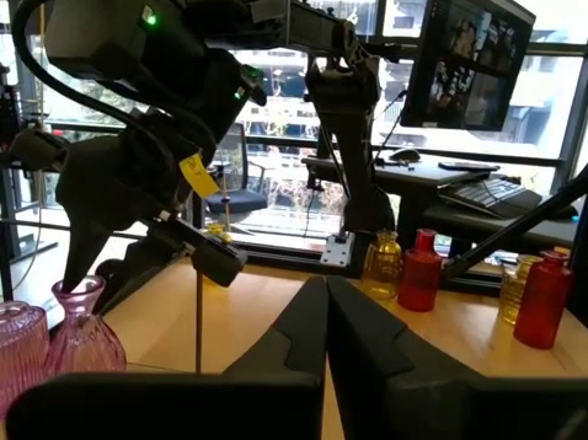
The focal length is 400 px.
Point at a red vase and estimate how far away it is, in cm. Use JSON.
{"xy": [420, 284], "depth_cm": 63.6}
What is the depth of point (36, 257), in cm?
280.7
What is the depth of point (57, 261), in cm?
276.9
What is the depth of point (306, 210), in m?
3.31
